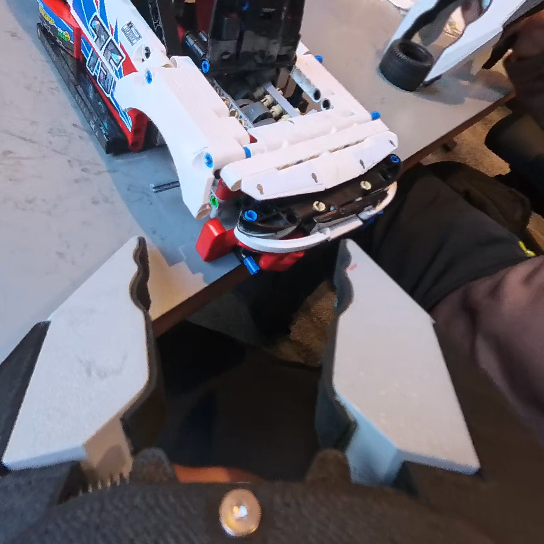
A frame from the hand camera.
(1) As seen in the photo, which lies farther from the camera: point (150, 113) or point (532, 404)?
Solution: Point (532, 404).
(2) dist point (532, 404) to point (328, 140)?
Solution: 18.8 centimeters.
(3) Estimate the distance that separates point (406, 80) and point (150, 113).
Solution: 26.9 centimeters.
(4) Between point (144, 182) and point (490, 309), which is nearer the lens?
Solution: Point (144, 182).
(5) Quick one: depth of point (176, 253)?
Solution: 15.7 centimeters.
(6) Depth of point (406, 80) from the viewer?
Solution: 32.1 centimeters.
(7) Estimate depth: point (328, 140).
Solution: 16.0 centimeters.
